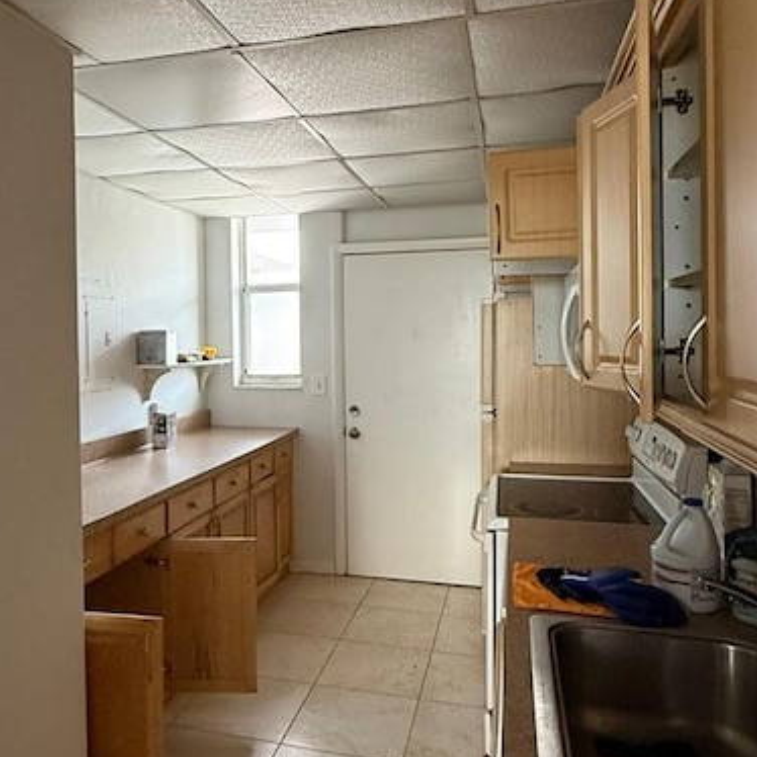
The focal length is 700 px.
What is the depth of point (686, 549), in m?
1.612
